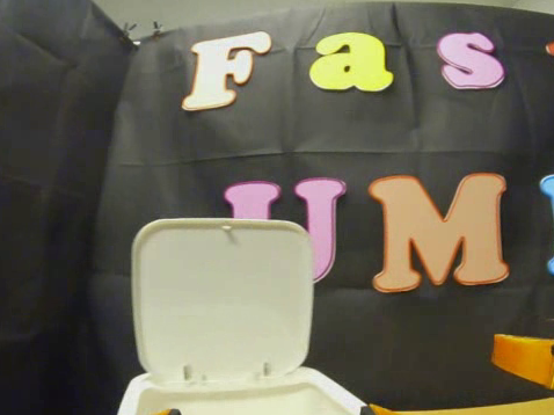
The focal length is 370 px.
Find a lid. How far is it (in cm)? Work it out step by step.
Location: (221, 270)
Endpoints: (133, 302), (312, 298)
Size in the image = √((312 - 133)² + (302 - 298)²) = 179 px
Real size ≈ 20.0 cm
Depth = focal length × real size / size in the image = 370 × 20.0 / 179 = 41.3 cm
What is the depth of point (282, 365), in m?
0.412
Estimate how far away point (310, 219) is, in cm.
90.8
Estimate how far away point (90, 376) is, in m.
0.893
